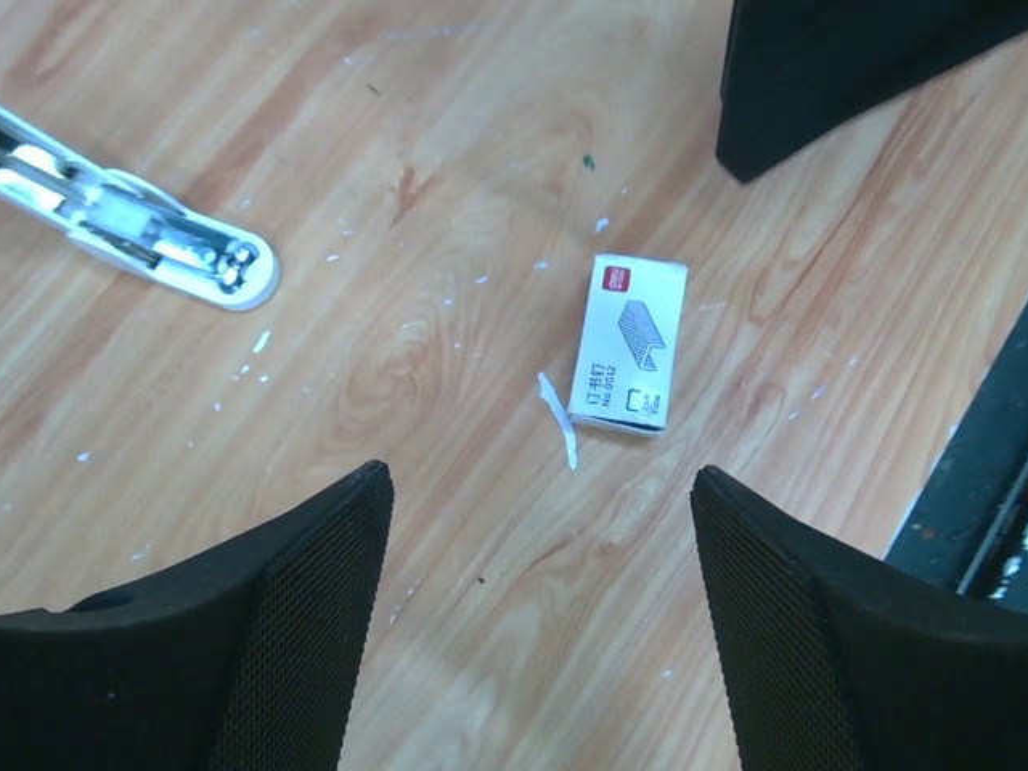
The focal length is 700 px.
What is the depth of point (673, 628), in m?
0.214
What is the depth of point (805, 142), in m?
0.169
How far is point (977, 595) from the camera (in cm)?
21.7
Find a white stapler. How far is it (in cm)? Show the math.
Position in the image: (113, 212)
Edge pixels: (57, 227), (91, 161)
Span in the image = √((91 - 57)² + (227 - 161)²) = 74 px
Real span ≈ 2.4 cm
Depth = focal length × real span / span in the image = 700 × 2.4 / 74 = 22.7 cm
